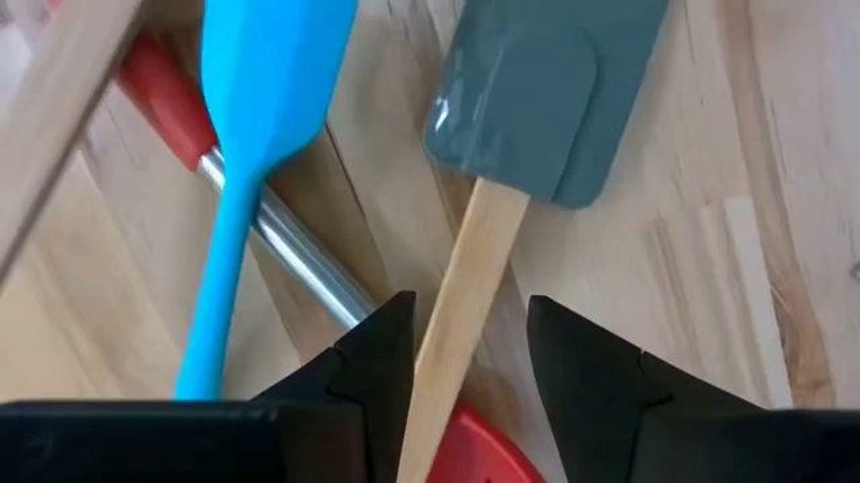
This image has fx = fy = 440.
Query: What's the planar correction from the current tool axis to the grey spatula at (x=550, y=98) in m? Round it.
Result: 0.03 m right, 0.05 m up
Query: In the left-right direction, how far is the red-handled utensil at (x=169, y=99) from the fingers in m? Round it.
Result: 0.09 m left
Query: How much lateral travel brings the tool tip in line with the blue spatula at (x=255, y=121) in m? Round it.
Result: 0.06 m left
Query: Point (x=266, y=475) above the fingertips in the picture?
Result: no
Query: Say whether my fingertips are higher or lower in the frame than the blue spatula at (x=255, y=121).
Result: lower
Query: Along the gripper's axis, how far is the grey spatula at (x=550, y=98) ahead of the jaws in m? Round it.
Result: 0.04 m
